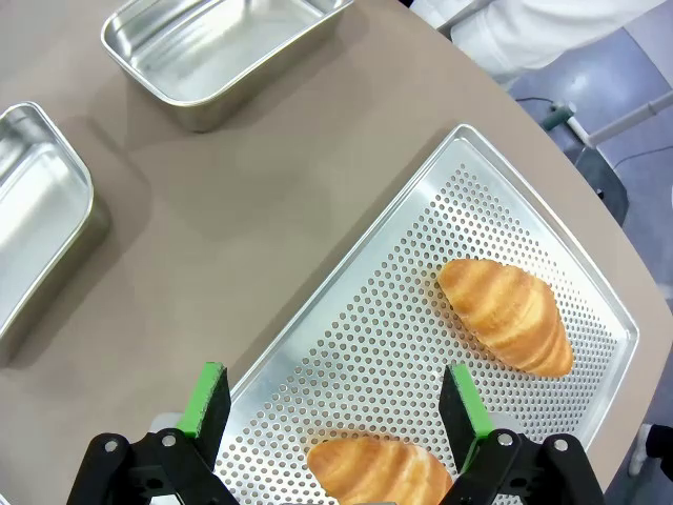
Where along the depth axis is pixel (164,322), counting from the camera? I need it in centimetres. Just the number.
24.2

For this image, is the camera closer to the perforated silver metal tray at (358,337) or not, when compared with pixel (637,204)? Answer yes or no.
Yes.

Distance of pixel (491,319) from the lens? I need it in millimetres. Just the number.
250

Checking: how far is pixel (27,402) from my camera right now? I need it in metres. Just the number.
0.206

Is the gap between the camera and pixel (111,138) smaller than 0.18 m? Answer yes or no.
No.

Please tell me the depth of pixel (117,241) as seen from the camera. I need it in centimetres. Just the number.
24.2

